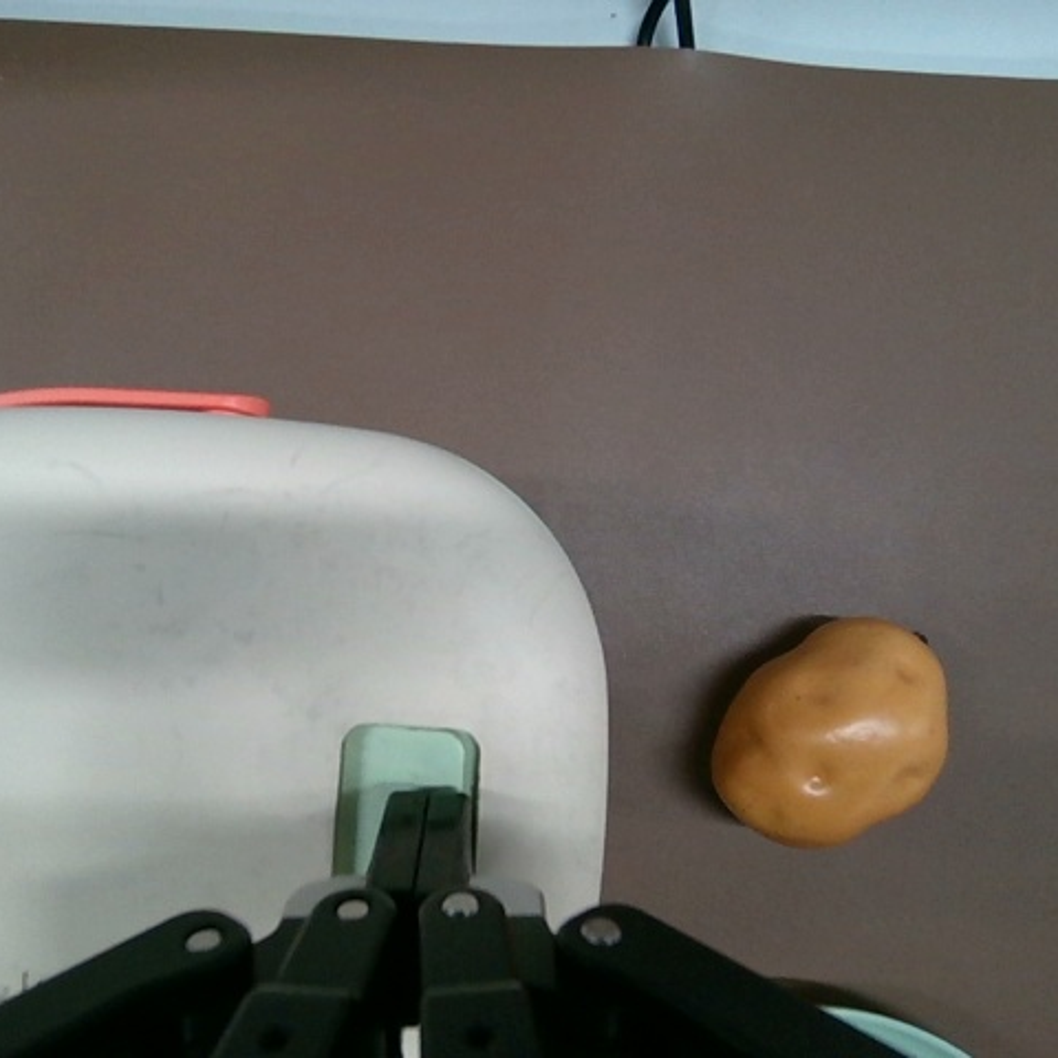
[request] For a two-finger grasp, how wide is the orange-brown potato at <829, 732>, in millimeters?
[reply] 90 mm
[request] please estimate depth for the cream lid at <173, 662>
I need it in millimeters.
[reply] 159 mm
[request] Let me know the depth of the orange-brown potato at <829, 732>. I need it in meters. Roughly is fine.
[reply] 0.28 m
